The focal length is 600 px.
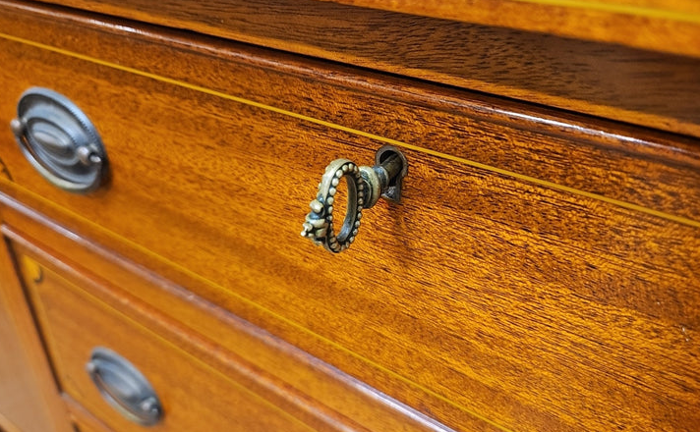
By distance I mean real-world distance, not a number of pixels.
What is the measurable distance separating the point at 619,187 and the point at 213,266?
25 cm

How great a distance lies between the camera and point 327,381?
358mm

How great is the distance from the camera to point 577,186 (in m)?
0.22

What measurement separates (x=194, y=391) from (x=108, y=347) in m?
0.11

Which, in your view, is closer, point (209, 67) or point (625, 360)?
point (625, 360)

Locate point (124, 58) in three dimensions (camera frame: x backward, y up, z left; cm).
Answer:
(-34, 9, 13)

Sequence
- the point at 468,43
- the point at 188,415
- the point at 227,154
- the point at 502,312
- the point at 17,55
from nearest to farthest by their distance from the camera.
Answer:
the point at 468,43 → the point at 502,312 → the point at 227,154 → the point at 17,55 → the point at 188,415

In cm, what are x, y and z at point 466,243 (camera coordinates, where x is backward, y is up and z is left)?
(-26, -1, -5)

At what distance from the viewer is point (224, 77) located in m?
0.30

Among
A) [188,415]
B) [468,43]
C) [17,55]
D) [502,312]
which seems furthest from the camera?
[188,415]

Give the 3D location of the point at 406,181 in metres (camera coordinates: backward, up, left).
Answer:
(-0.26, 0.02, -0.02)

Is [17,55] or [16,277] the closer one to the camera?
[17,55]

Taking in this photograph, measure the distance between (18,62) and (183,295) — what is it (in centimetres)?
19

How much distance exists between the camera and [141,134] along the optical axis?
36 centimetres

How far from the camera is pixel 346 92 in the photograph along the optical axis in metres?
0.26

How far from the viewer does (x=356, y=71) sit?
10.0 inches

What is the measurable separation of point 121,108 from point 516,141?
0.24m

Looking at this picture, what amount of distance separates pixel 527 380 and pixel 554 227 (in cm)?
8

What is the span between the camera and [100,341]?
523mm

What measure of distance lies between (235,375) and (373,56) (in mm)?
261

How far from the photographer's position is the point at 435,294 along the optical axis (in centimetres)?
28

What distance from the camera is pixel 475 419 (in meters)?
0.30

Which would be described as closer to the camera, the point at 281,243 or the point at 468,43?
the point at 468,43
